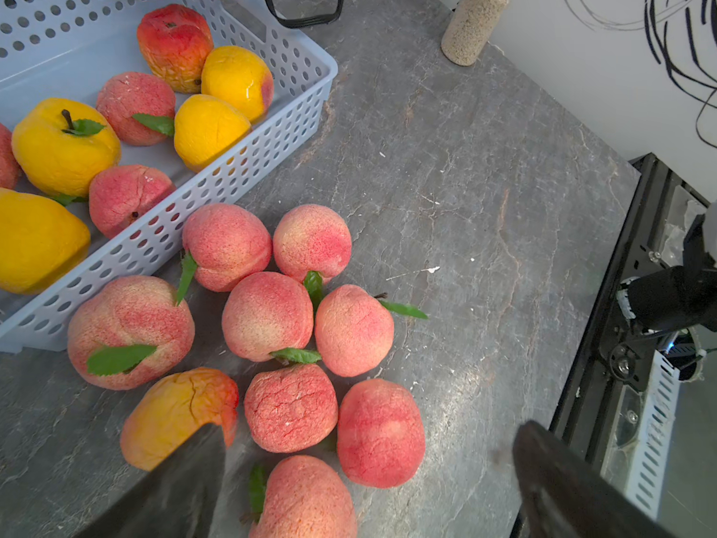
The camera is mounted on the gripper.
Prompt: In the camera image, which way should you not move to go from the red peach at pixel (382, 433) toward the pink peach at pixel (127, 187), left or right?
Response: right

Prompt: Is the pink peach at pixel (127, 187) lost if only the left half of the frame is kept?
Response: no

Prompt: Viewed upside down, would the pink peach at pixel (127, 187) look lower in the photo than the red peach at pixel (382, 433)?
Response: yes

